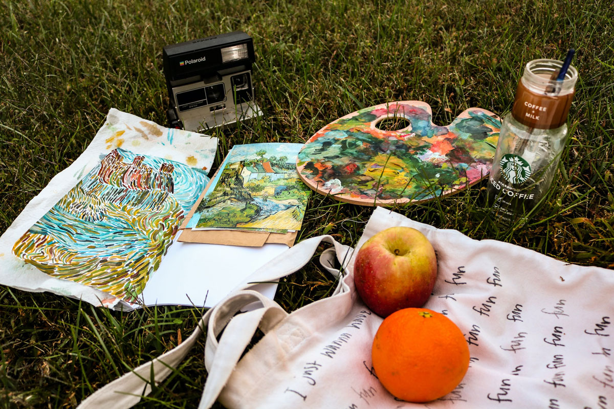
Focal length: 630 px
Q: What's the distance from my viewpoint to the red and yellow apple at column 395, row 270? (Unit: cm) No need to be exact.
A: About 59 centimetres.
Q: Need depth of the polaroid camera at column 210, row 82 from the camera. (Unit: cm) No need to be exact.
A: 87 centimetres from the camera.
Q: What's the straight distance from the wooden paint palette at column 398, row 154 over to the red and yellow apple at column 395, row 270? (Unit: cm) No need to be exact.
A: Around 25 centimetres, point to point.
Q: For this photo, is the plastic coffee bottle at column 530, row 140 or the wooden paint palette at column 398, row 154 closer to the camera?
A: I'd say the plastic coffee bottle.
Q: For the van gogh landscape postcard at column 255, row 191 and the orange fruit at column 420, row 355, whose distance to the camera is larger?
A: The van gogh landscape postcard, I'd say.
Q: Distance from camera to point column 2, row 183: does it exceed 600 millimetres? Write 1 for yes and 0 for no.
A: 1
